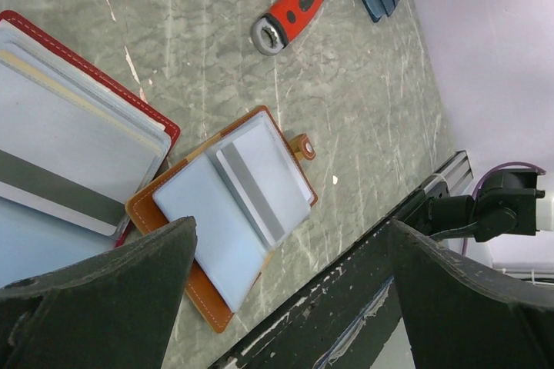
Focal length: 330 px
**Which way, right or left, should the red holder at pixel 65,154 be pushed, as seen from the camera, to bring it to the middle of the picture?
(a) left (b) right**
b

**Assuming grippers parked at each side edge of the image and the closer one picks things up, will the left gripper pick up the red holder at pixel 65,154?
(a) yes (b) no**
a

